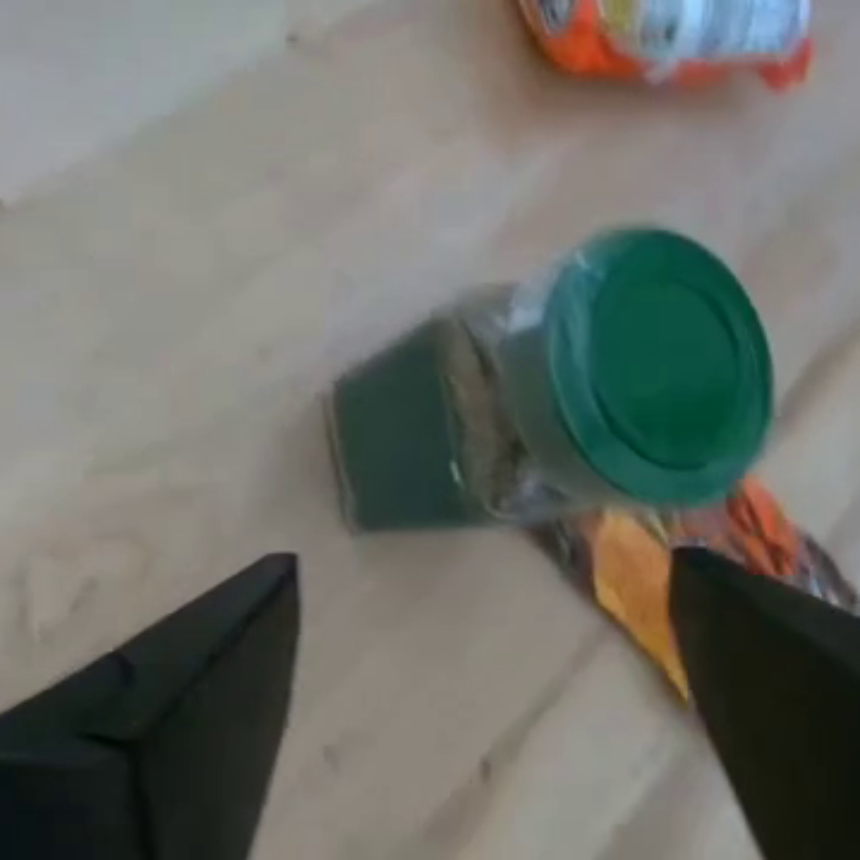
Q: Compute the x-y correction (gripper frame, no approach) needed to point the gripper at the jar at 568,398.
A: 1.3 centimetres to the right, 2.3 centimetres up.
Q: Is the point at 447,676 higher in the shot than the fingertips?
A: No.
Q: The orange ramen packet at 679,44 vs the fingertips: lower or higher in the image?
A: Higher.
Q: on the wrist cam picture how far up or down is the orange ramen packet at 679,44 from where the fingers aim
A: 8.9 centimetres up.
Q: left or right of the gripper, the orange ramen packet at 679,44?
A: Right.
